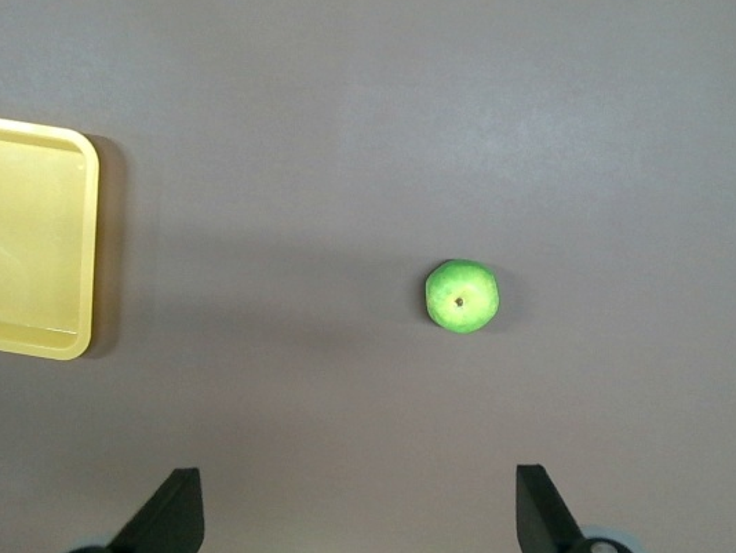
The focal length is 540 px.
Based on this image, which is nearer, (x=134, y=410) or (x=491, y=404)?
(x=491, y=404)

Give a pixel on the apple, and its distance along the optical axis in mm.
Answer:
(463, 294), 544 mm

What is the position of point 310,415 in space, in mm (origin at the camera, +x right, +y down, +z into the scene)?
(-69, 170, 653)

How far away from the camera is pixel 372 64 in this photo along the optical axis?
57.3 cm

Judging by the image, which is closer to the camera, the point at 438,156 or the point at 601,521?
the point at 438,156

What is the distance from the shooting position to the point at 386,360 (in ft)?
2.07

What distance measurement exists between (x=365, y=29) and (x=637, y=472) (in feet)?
1.97

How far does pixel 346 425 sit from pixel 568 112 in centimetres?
44.0

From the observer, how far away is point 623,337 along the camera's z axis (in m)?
0.60

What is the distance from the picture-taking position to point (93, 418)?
0.68 meters

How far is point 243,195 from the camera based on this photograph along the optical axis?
0.61m

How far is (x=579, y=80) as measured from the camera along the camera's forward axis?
1.816 ft

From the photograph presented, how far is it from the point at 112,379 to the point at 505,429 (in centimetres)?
48.6

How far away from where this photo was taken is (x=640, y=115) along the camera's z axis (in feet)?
1.81

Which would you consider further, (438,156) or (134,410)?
(134,410)

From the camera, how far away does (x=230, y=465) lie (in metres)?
0.68

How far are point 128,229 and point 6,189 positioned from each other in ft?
0.49

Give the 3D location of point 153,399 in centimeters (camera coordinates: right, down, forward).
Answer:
(-26.5, 15.2, 67.0)
